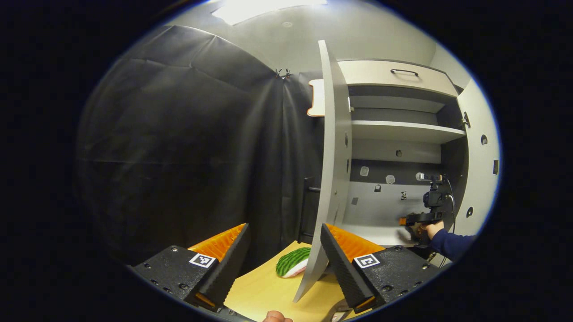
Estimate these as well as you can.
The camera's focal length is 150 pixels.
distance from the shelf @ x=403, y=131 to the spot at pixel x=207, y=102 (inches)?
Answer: 28.3 in
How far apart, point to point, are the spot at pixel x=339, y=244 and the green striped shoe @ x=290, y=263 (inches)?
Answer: 32.7 in
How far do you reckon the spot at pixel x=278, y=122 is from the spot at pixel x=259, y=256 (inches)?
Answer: 36.0 in
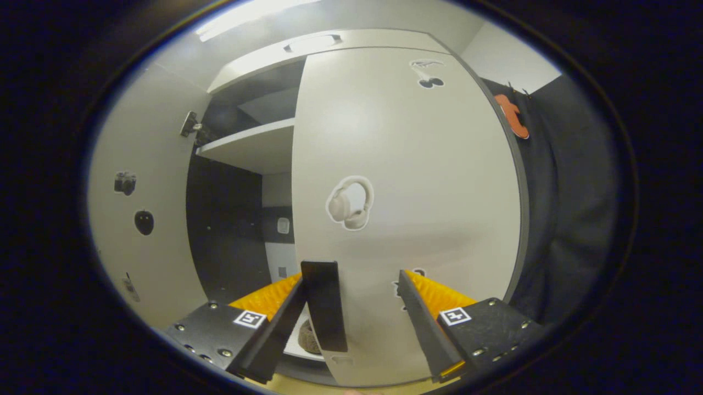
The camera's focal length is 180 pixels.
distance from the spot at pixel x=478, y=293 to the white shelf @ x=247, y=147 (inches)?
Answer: 15.8 in
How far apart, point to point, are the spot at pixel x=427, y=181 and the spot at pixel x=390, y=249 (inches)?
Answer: 2.9 in
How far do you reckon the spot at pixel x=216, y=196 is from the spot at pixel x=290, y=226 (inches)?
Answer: 9.9 in
